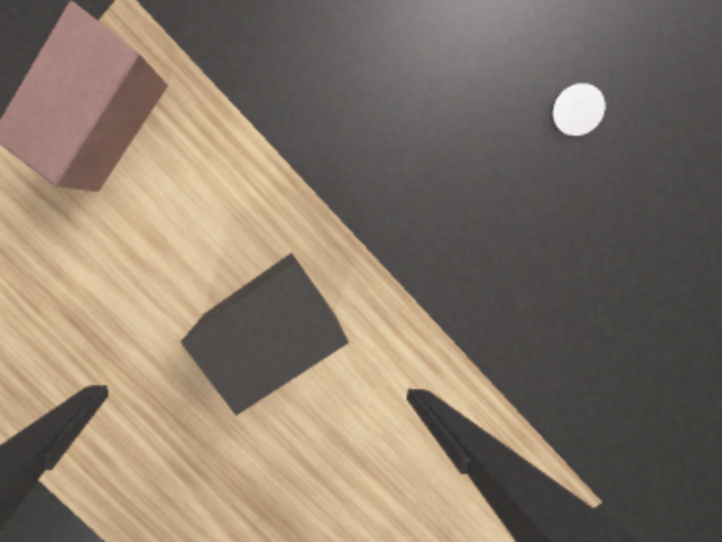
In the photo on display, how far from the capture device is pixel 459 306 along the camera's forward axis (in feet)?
0.71

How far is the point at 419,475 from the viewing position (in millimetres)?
223

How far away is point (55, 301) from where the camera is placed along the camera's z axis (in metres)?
0.18

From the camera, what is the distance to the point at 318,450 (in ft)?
0.70

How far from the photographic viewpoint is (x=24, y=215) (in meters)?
0.17

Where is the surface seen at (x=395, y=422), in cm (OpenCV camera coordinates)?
(1.4, 7.6, 21.7)

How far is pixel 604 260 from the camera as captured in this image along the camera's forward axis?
225mm

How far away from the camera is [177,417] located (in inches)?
7.74

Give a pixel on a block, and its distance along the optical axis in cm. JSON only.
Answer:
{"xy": [264, 335], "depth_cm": 15.2}

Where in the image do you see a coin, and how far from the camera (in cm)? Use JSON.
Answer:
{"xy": [577, 109], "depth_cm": 21.1}

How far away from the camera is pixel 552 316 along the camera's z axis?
224 mm

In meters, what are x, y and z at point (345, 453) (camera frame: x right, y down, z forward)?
(-0.010, 0.093, 0.215)

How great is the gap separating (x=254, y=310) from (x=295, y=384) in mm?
70

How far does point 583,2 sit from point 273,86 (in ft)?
0.43
